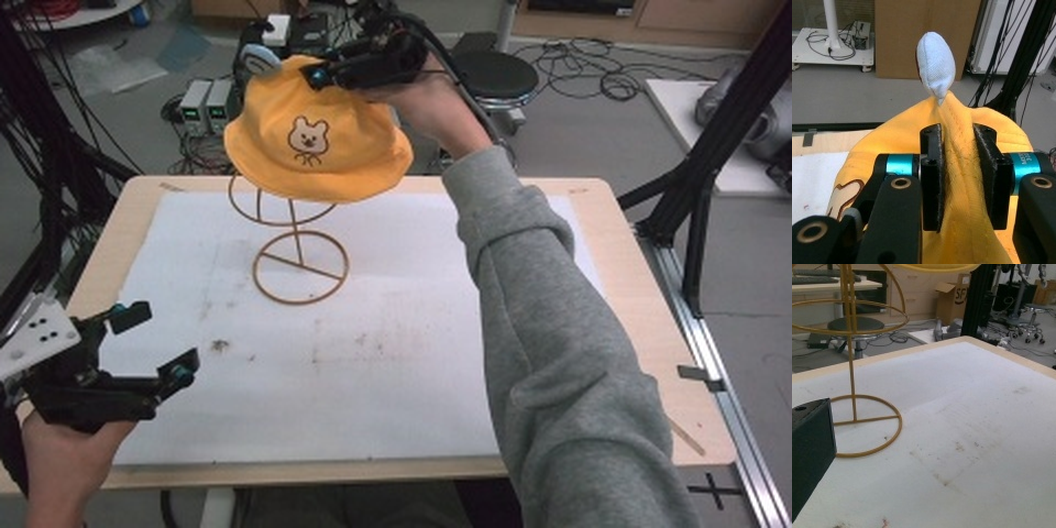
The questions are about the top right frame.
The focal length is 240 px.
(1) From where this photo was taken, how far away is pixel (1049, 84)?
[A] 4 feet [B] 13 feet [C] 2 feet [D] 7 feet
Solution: D
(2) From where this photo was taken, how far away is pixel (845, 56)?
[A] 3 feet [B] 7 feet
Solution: B
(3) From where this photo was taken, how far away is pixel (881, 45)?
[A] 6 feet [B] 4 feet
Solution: A
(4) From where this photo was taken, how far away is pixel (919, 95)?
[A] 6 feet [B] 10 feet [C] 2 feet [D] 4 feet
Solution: A
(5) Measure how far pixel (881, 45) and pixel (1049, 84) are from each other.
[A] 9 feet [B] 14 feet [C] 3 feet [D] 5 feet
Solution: D
